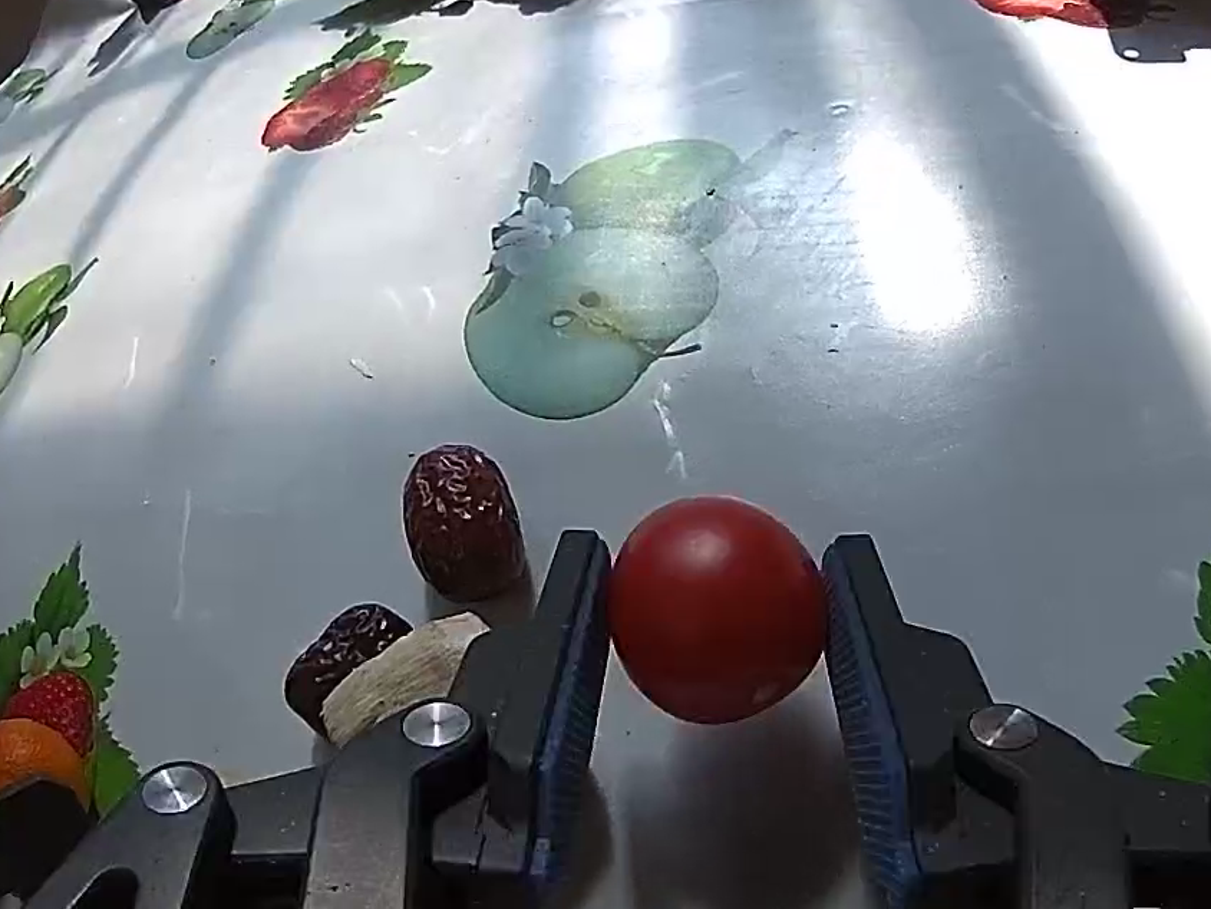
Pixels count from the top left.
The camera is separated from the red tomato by 10.5 cm.
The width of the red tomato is 2.8 cm.
